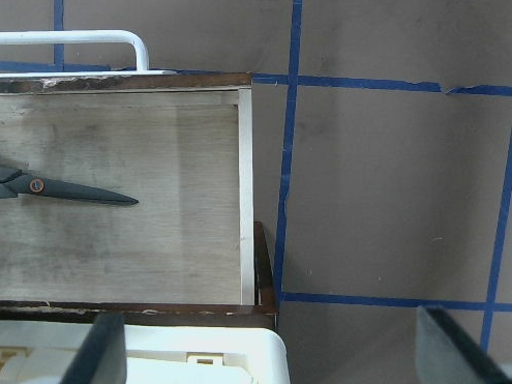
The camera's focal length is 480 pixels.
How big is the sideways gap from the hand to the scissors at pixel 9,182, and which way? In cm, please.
19.2 centimeters to the left
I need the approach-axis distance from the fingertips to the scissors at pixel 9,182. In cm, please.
22.5 centimeters
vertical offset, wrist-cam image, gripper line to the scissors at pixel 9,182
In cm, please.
0.4 centimeters up
